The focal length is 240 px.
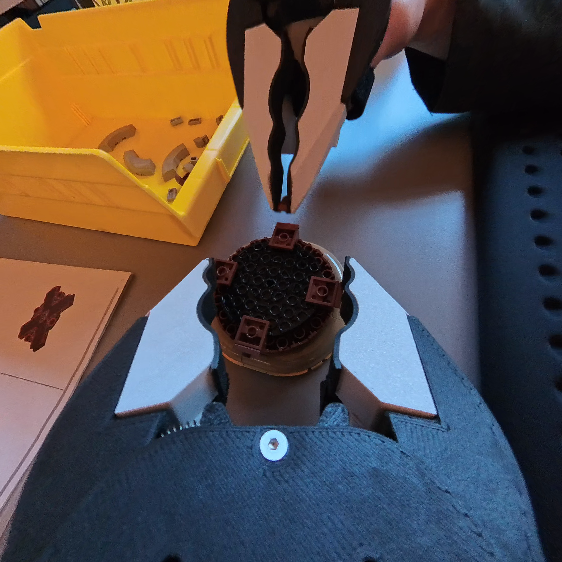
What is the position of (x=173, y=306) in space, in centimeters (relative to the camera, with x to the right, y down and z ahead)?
(-4.3, 1.0, 9.5)

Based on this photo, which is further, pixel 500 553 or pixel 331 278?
pixel 331 278

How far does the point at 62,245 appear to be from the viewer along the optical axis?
240mm

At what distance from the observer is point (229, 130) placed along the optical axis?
7.85 inches

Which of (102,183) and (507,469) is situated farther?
(102,183)

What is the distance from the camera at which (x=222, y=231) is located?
218 millimetres

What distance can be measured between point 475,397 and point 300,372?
9.7 cm

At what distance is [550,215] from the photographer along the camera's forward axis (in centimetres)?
15.3

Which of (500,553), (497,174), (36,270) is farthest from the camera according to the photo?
(36,270)

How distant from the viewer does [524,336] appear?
0.416 ft

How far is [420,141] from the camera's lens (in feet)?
0.758

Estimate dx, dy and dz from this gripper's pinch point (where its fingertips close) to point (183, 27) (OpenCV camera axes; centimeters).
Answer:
(-9.4, -23.3, 7.8)

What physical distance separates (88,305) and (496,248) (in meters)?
0.313

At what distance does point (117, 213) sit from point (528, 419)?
0.931 feet

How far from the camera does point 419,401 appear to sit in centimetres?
6.2

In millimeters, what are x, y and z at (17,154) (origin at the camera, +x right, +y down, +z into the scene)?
(-152, -73, 137)

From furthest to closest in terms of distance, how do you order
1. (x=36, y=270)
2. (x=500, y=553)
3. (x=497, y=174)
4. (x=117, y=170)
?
(x=36, y=270) → (x=497, y=174) → (x=117, y=170) → (x=500, y=553)

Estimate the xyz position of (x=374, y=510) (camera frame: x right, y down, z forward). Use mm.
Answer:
(16, 40, 42)

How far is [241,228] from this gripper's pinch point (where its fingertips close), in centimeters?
8.0

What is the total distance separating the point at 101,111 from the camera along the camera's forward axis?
1.092 ft

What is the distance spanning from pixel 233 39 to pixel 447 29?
6.27 inches

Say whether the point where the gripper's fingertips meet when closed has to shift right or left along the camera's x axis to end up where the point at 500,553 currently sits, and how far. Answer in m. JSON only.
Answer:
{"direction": "right", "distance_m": 0.038}

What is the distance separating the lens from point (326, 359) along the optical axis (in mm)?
155

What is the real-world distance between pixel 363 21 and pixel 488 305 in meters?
0.170

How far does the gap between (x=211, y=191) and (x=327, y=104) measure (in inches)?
4.11

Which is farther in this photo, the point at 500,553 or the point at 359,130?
the point at 359,130

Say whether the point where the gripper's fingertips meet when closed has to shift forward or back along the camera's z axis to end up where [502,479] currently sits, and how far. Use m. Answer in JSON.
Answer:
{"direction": "back", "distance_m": 0.105}
